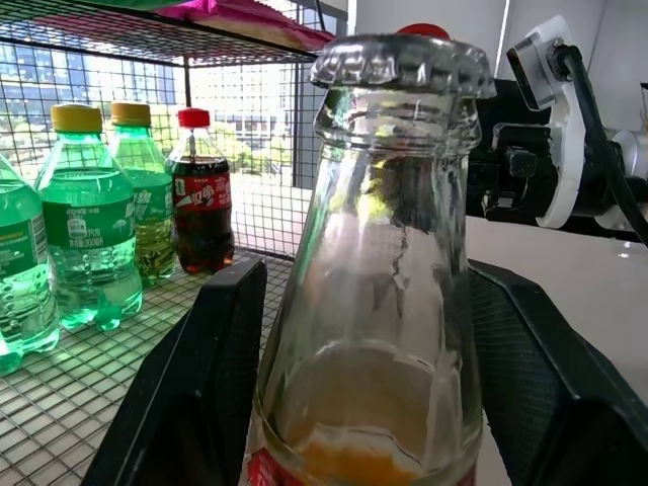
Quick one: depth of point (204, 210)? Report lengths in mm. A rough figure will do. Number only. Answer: 377
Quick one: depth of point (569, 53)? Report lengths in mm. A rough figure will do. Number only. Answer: 180
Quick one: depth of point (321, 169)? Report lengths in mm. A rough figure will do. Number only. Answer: 83
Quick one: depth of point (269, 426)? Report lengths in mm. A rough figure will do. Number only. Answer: 78
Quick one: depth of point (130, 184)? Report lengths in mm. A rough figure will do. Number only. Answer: 298
